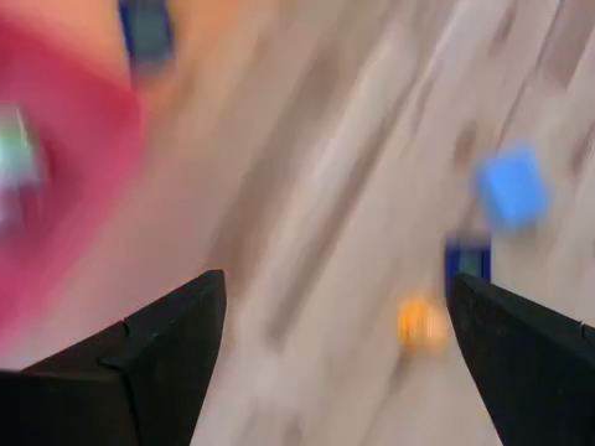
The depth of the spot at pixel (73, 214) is 28 centimetres.
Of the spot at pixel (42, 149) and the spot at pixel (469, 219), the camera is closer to the spot at pixel (42, 149).
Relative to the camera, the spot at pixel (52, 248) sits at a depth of 28 centimetres.
